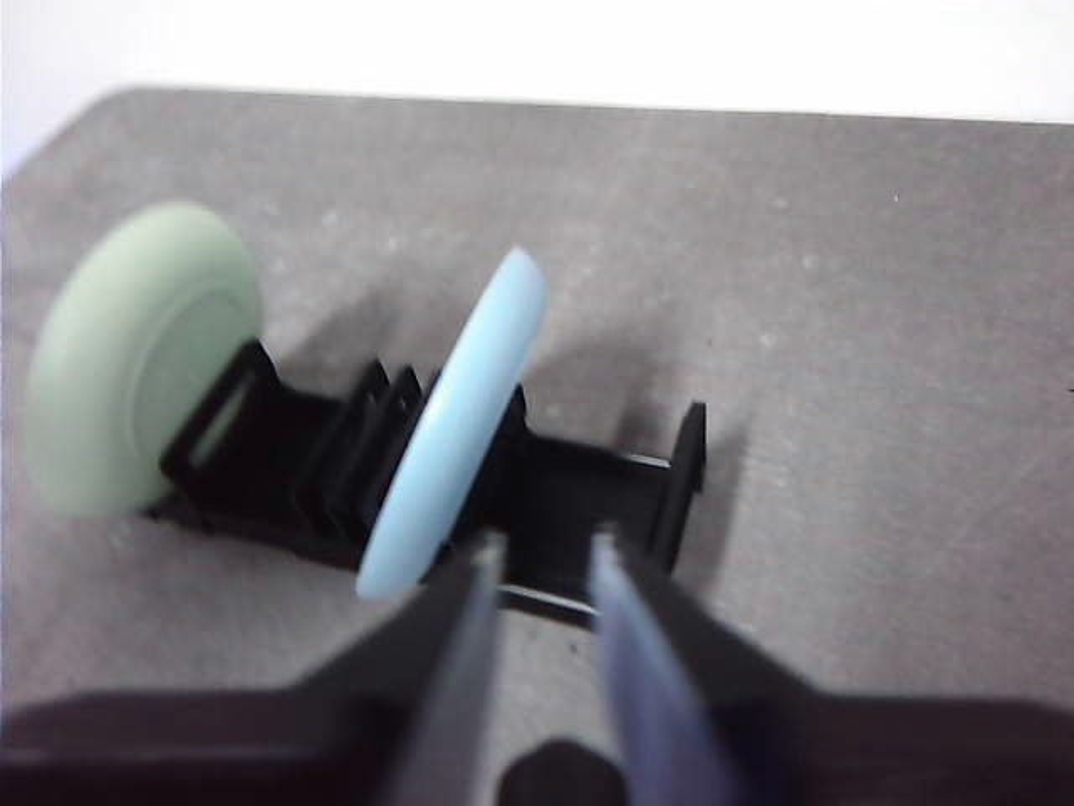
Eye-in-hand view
1. Figure out the length of the blue plate @ <453, 439>.
Based on the photo, the length of the blue plate @ <453, 439> is estimated at 7.0 in.
2. What's the depth of the rack in this frame?
The rack appears at a camera distance of 18.6 in.
3. What is the Euclidean distance between the rack @ <623, 487> and the green plate @ <135, 376>?
The actual distance between the rack and the green plate @ <135, 376> is close to 11.2 in.
